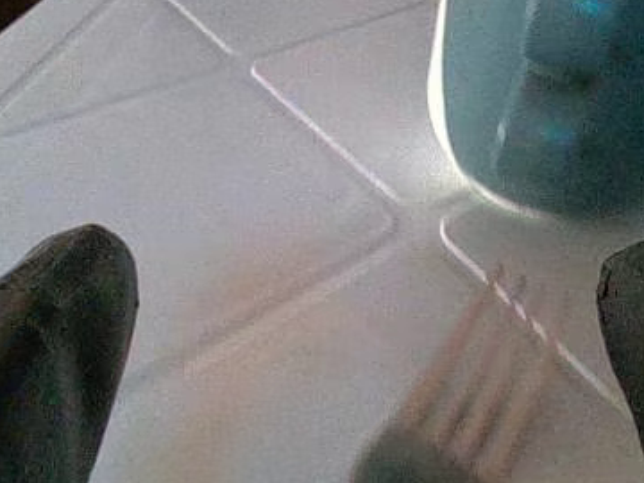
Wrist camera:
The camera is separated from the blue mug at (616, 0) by 136 mm.
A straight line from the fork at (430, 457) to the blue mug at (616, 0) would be 93 mm long.
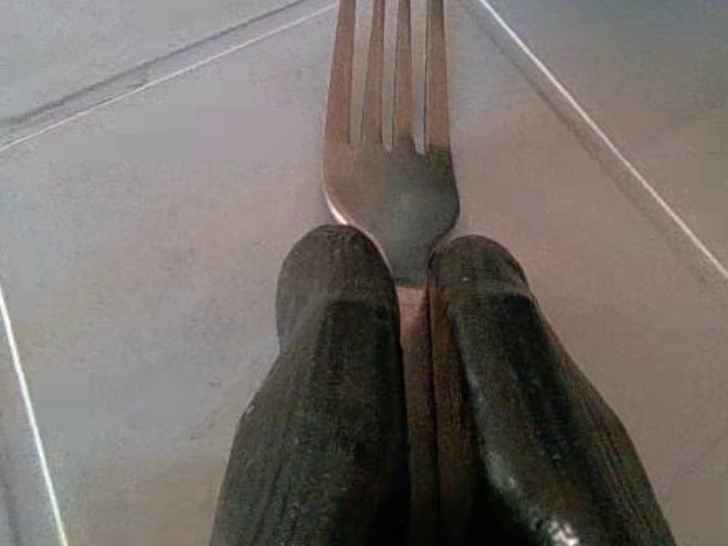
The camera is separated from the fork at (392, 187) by 114 mm.
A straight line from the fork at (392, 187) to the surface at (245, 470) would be 64 mm long.
